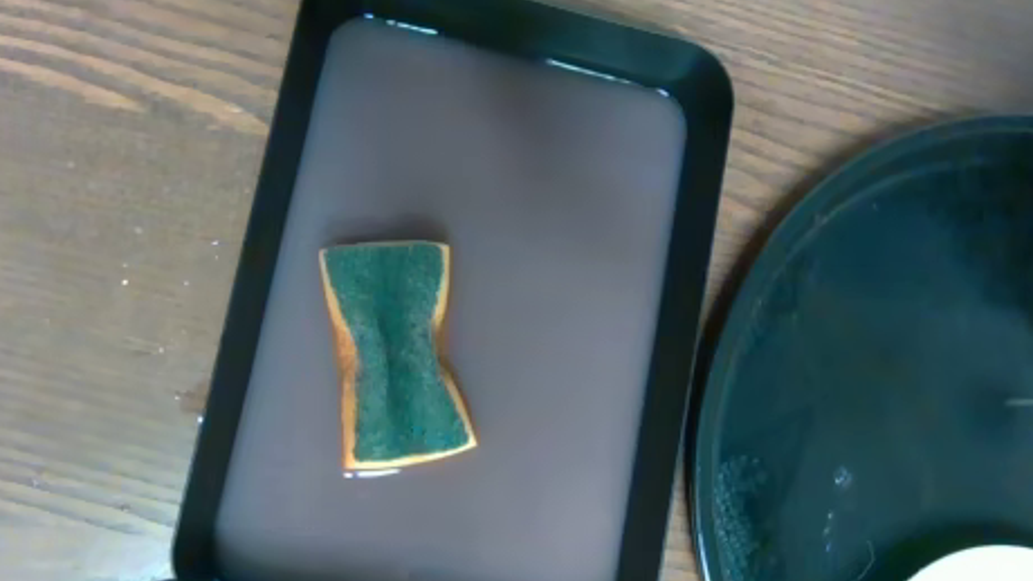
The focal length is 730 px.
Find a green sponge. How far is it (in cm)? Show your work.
Pixel: (396, 360)
Opposite edges: (382, 242), (410, 464)
Apparent size = sqrt((410 - 382)^2 + (464 - 242)^2) = 224 px
Actual size ≈ 9.2 cm
Distance = focal length * actual size / apparent size = 730 * 9.2 / 224 = 30.0 cm
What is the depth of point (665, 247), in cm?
34.3
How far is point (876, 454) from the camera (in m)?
0.346
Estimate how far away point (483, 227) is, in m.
0.332
